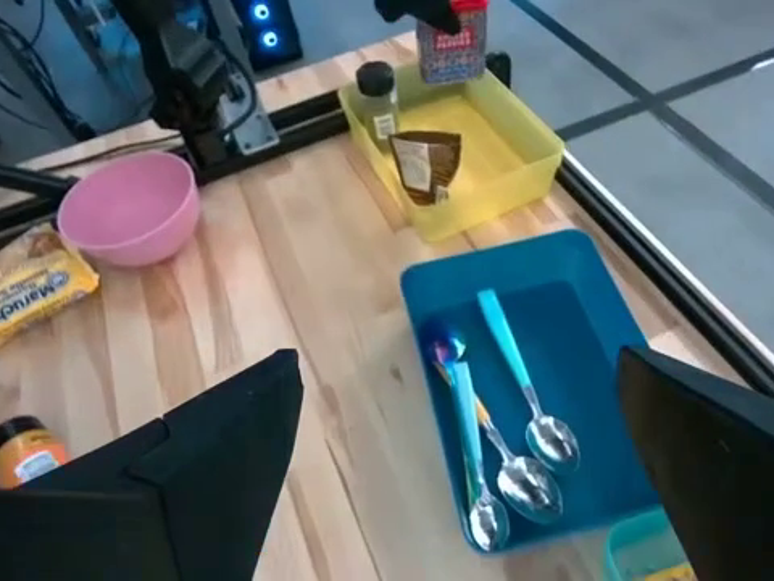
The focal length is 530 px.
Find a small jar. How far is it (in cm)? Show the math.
Position in the image: (378, 86)
Opposite edges: (373, 61), (385, 151)
Apparent size = √((385 - 373)² + (151 - 61)²) = 91 px
True size ≈ 10.7 cm
Depth = focal length × true size / apparent size = 530 × 10.7 / 91 = 62.3 cm
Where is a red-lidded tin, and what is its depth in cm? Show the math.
Position in the image: (452, 55)
Opposite edges: (418, 41), (484, 41)
Apparent size = 484 - 418 = 66 px
True size ≈ 6.4 cm
Depth = focal length × true size / apparent size = 530 × 6.4 / 66 = 51.4 cm
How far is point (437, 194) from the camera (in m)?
0.575
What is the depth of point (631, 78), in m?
2.131
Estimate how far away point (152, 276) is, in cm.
60.1
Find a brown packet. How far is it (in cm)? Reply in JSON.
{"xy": [428, 150], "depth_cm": 54.0}
